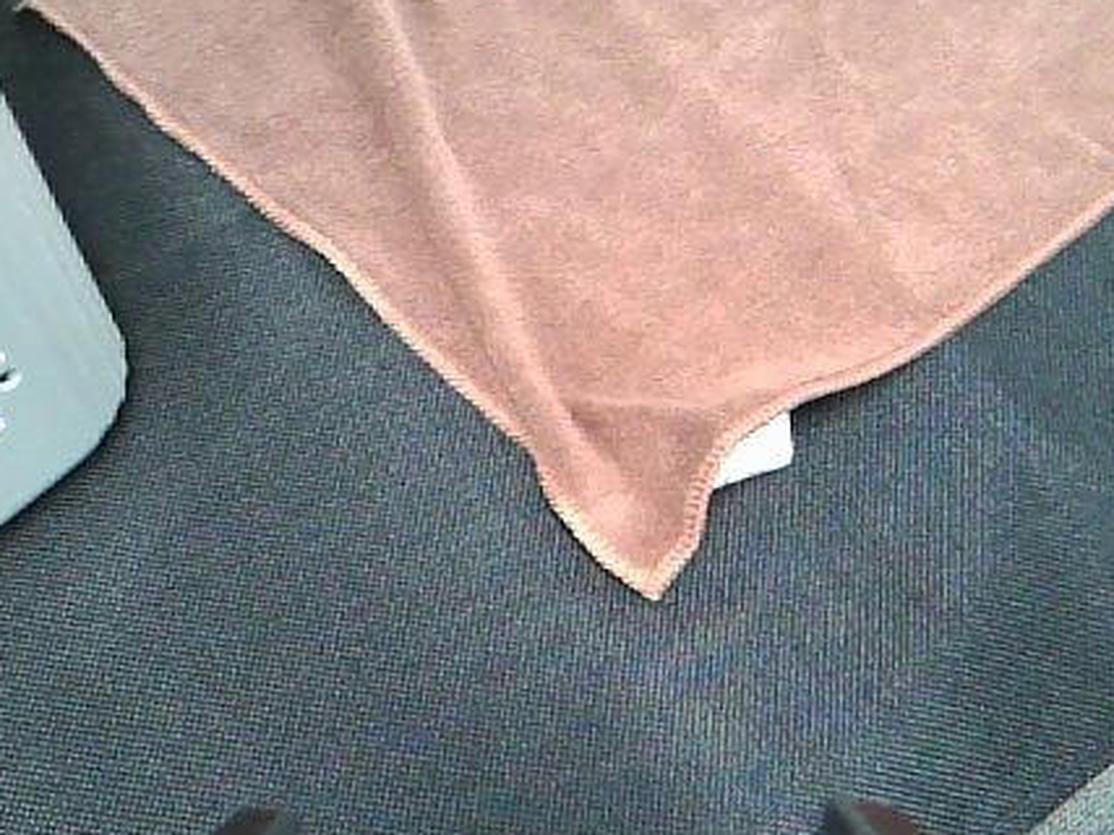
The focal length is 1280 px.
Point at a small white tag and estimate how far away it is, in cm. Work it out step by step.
Location: (763, 452)
Edge pixels: (718, 473), (792, 435)
Size in pixels = sqrt((792 - 718)^2 + (473 - 435)^2) = 83 px
Real size ≈ 2.6 cm
Depth = focal length * real size / size in pixels = 1280 * 2.6 / 83 = 40.1 cm
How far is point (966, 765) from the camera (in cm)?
34.2
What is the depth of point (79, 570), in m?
0.371
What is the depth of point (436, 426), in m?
0.389
